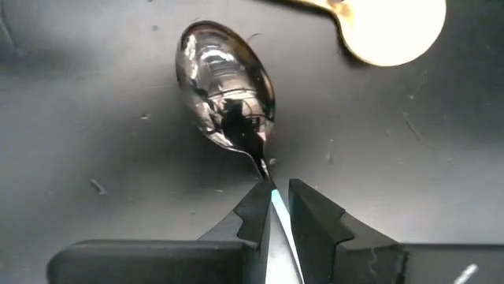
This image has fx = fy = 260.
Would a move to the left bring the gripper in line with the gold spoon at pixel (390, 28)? nope
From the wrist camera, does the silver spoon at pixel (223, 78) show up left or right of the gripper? Looks like left.
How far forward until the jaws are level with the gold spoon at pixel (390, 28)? 2.7 cm in the pointing direction.
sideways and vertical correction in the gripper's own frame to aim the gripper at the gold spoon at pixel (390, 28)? Shift 5.1 cm to the right and 6.5 cm up.
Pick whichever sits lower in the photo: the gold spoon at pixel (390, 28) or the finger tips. The finger tips are lower in the photo.
